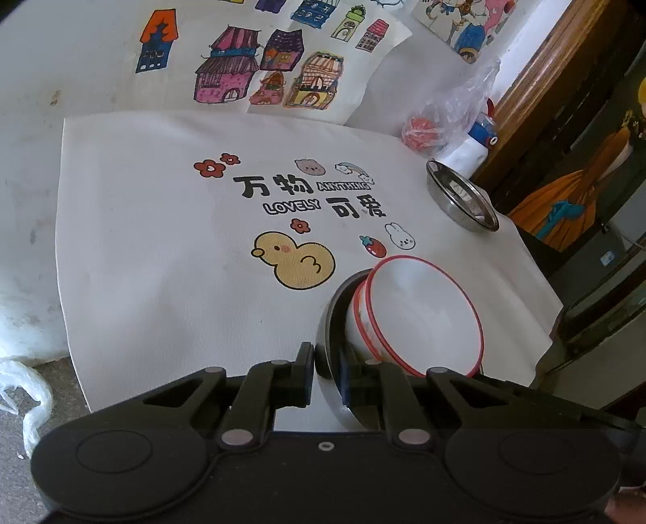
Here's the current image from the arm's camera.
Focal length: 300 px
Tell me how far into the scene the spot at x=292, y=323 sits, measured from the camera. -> About 0.212 metres
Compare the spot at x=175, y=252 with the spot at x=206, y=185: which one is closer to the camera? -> The spot at x=175, y=252
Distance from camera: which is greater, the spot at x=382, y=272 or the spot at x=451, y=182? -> The spot at x=451, y=182
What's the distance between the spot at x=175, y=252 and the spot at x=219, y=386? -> About 0.148 metres
